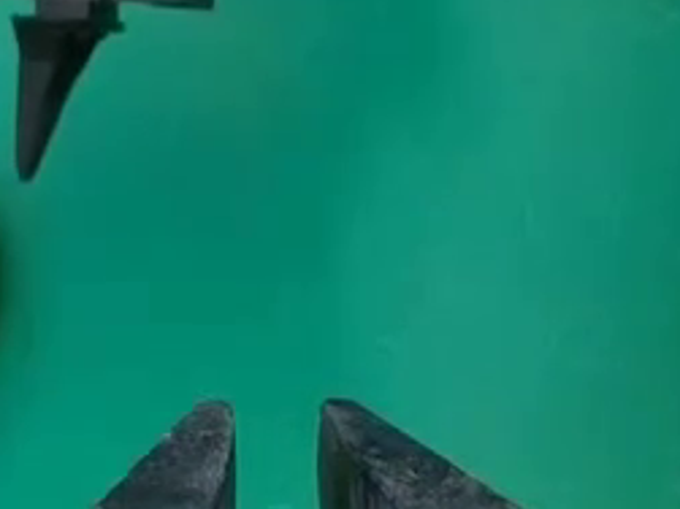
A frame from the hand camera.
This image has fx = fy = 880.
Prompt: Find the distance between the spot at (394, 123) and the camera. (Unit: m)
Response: 0.396 m.

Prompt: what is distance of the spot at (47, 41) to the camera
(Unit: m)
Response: 0.337 m.

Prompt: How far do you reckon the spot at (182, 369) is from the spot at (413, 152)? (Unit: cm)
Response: 13.4 cm.

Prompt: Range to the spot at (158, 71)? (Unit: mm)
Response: 457 mm.

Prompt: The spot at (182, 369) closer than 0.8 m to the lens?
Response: Yes.

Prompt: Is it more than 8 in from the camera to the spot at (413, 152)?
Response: Yes.

